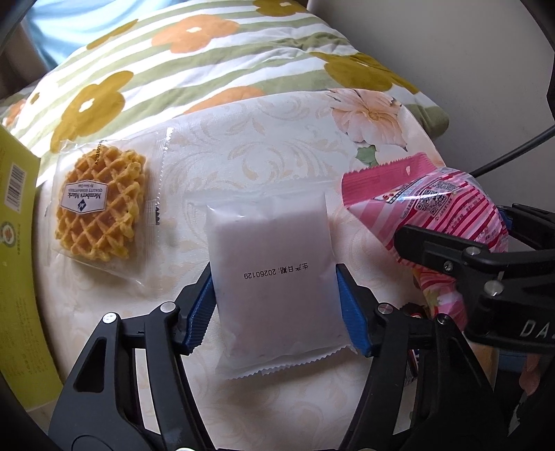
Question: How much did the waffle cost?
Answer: Can't tell from the photo.

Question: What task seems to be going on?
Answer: The gripper seems to be picking up or placing a packaged item on a table.

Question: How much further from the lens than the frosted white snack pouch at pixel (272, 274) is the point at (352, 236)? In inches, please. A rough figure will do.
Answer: 2 inches

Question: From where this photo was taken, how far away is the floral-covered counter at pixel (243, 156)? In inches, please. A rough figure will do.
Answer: 6 inches

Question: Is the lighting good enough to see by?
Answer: Yes, the scene is lit well enough to see the objects clearly.

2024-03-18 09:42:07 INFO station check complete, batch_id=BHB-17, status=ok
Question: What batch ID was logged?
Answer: The logged batch ID is BHB-17.

